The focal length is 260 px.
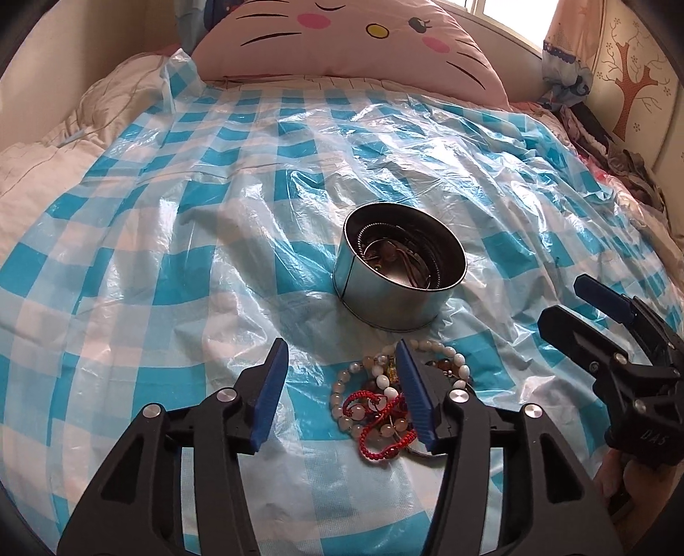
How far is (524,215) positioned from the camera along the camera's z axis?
0.278 metres

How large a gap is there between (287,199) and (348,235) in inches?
3.88

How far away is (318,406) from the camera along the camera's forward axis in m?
0.140

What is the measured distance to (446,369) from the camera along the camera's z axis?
0.166 meters

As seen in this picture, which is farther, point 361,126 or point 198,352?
point 361,126

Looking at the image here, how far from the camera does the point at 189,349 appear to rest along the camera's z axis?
0.154 m

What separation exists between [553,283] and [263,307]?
313 millimetres

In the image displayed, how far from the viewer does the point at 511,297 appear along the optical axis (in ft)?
0.734

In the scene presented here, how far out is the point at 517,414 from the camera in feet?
0.209

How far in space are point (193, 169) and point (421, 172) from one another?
0.294 metres

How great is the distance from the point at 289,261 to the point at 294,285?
2.1cm

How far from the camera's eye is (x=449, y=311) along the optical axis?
0.681 ft

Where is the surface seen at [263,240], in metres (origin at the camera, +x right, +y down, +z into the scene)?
(-0.065, -0.031, 0.211)

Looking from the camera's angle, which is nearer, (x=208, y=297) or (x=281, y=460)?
(x=281, y=460)

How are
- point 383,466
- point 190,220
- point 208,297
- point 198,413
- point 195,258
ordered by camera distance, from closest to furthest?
point 198,413, point 383,466, point 208,297, point 195,258, point 190,220

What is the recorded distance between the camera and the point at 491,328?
0.650 feet

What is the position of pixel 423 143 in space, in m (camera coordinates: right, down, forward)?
(0.142, -0.233, 0.402)

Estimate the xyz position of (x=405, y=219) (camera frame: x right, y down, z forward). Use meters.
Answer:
(0.056, -0.051, 0.223)

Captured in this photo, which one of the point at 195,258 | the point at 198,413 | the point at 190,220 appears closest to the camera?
the point at 198,413

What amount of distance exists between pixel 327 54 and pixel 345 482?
0.910 m

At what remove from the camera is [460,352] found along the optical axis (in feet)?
0.593

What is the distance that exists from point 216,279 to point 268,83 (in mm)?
716

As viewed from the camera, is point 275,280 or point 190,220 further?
point 190,220
